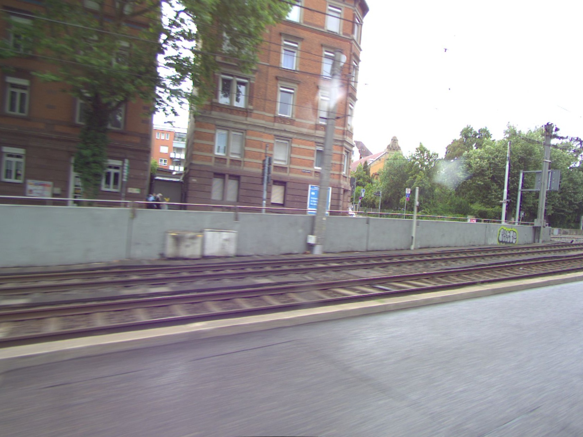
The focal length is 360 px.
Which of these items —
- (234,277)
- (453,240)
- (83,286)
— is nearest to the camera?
(83,286)

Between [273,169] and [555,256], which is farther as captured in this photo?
[273,169]

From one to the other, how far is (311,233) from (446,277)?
16.9 ft

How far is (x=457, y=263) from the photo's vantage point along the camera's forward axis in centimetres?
1300

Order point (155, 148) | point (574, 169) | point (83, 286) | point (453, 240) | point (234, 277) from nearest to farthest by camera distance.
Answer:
1. point (83, 286)
2. point (234, 277)
3. point (453, 240)
4. point (574, 169)
5. point (155, 148)

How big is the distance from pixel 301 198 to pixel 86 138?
14.7 meters

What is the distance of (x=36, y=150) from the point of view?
2080cm

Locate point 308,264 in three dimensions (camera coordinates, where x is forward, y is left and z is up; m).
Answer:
(10.56, -0.50, -1.32)

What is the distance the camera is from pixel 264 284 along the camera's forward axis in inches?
338

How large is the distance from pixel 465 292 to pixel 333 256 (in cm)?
593

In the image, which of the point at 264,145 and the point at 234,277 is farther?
the point at 264,145

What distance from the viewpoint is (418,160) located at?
48.7m

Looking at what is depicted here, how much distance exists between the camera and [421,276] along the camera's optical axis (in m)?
10.5

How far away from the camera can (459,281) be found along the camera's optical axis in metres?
9.31

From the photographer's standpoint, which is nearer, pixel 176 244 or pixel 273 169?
pixel 176 244

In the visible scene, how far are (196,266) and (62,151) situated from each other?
16466mm

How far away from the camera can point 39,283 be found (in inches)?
314

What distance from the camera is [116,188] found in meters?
22.7

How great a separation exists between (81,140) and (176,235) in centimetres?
993

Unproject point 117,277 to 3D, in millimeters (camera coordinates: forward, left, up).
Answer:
(8951, 4402, -1431)

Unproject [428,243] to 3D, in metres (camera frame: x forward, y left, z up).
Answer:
(18.67, -7.04, -1.22)

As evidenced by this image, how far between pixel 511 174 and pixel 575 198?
58.4 ft

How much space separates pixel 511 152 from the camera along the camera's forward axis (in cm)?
4657
